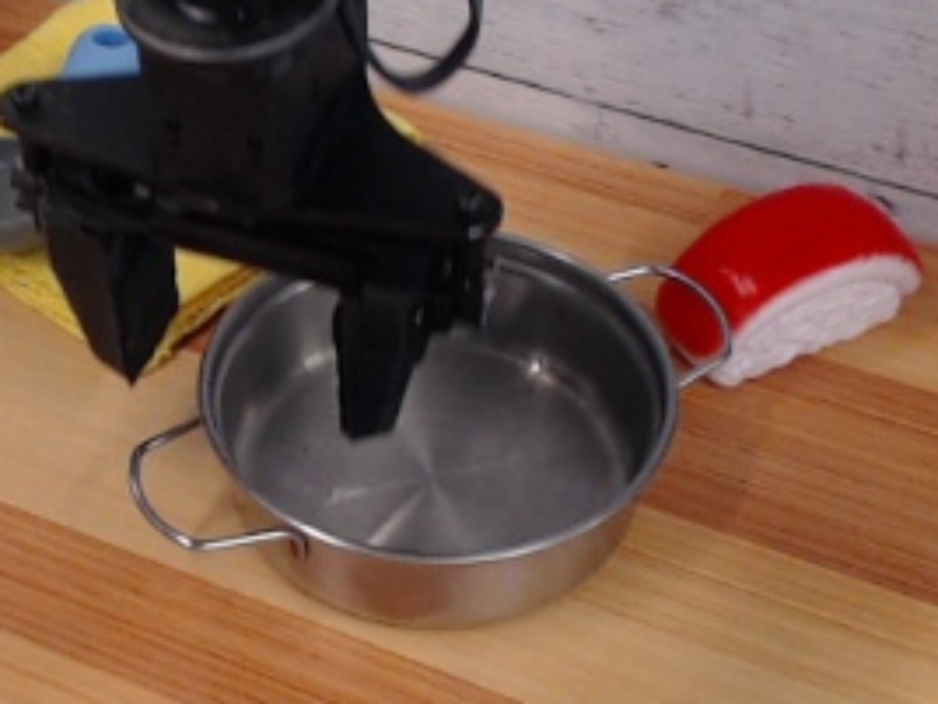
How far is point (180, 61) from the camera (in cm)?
36.5
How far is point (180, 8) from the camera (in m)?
0.368
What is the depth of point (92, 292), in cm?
43.9
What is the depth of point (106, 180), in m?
0.428
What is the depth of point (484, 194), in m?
0.398
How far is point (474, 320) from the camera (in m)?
0.413
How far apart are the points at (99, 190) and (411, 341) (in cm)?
7.0
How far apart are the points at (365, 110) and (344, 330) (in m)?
0.043
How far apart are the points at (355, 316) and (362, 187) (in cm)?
2.6
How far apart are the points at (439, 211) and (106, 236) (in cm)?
7.0
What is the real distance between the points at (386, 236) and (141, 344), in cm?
7.6
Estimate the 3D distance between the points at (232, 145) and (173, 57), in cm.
3.0
